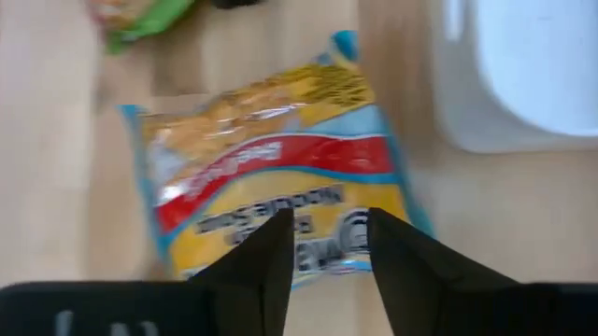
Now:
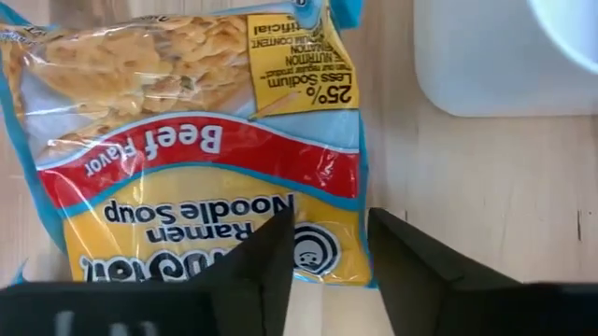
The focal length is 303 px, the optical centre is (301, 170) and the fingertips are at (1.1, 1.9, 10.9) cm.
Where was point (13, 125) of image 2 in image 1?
[144, 180]
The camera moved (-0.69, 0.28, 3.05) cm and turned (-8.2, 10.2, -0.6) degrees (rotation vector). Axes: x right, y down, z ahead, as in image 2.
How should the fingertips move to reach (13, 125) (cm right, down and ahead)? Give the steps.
Match in image 1: (144, 180)
Lens distortion: small
Corrected for the turn = (144, 180) rotated by (8.2, -10.2, 0.6) degrees = (66, 133)
Disparity in x = 66 - 13 = 53 px
Pixels from centre = 66 - 301 = -235 px
Depth = (focal length * move right - pixels from centre * move ahead) / disparity = (303 * (-0.69) - (-235) * 3.05) / 53 = (-209.07 - (-716.75)) / 53 = 507.68 / 53 = 9.6 cm
Right of the camera ≈ -9.3 cm
Down from the camera ≈ -1.4 cm
From the fingertips = (right, down, depth) - fingertips = (-9.3, -1.4, 9.6) - (1.1, 1.9, 10.9) = (-10.4, -3.3, -1.3) cm
Between the fingers? no
